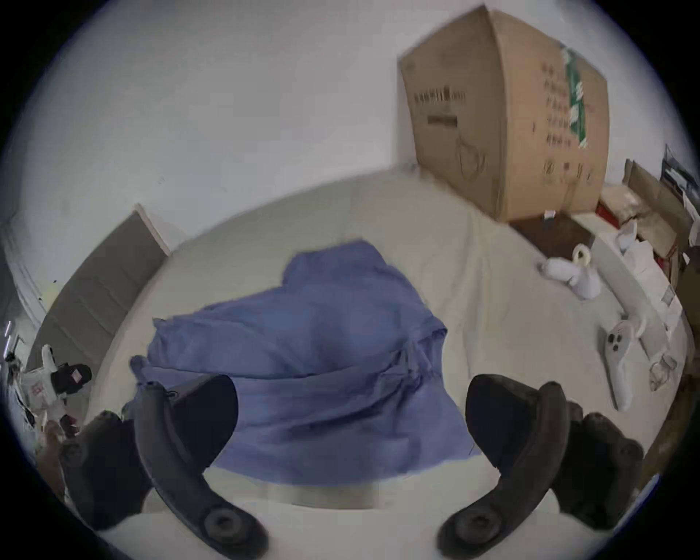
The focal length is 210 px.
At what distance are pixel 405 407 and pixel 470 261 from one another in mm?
267

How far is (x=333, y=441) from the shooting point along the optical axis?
18.3 cm

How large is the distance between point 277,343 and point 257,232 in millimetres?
495

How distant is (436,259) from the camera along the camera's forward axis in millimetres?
353

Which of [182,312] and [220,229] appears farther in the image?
[220,229]

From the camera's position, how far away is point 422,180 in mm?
651

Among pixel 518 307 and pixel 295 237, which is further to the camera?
pixel 295 237

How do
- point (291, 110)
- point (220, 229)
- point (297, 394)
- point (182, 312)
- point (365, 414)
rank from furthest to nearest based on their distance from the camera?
point (220, 229)
point (291, 110)
point (182, 312)
point (297, 394)
point (365, 414)

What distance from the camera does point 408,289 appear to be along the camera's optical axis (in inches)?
12.29

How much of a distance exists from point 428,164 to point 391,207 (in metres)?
0.377

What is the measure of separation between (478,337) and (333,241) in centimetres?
36.0

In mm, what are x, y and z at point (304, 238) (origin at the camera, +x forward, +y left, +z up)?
(523, 119, 110)

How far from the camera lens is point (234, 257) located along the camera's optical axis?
1.842 feet

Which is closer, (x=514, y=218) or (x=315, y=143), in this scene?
(x=514, y=218)

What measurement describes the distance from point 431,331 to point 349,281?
0.155 m

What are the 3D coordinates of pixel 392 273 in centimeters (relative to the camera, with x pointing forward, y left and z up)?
(33.6, -6.9, 1.1)

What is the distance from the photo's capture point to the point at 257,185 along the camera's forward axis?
85.1 centimetres

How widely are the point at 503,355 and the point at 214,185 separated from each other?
47.07 inches

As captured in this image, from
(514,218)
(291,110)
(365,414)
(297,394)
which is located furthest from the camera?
(291,110)

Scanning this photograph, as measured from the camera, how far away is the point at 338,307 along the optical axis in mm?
314

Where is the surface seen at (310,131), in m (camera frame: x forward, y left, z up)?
(0.718, 0.169, 0.631)

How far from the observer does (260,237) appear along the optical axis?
1.999 feet

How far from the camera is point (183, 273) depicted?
2.037 ft
